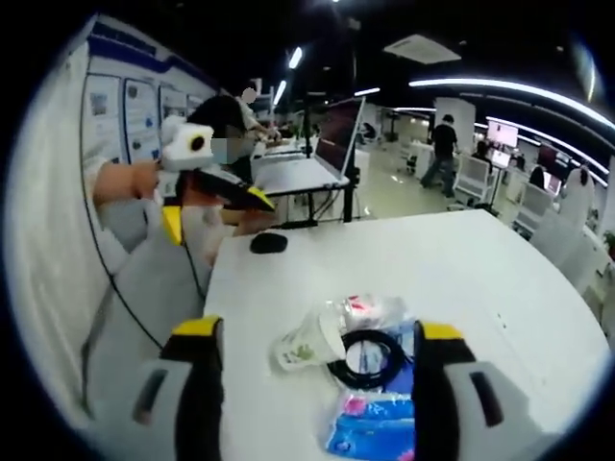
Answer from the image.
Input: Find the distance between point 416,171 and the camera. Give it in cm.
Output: 383.2 cm.
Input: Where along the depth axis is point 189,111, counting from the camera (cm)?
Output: 247.5 cm.
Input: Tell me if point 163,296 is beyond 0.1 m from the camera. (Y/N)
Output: Y.
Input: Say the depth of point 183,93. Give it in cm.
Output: 207.7 cm.
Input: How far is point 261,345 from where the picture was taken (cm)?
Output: 29.0 cm.
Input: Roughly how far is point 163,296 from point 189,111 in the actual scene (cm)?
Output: 363.1 cm.
